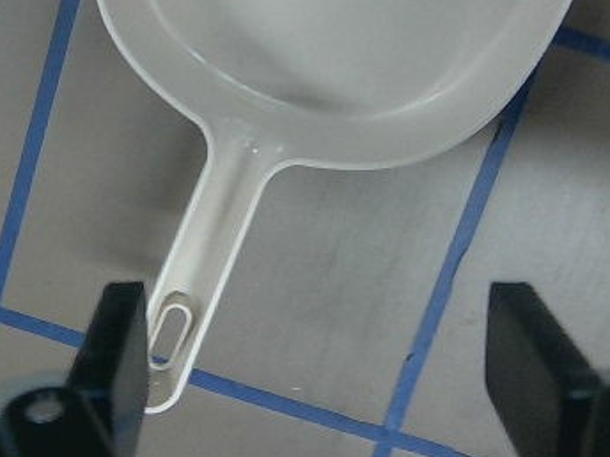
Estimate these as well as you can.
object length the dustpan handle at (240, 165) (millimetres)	133
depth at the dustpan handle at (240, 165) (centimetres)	37.8
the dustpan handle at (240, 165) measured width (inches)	1.1
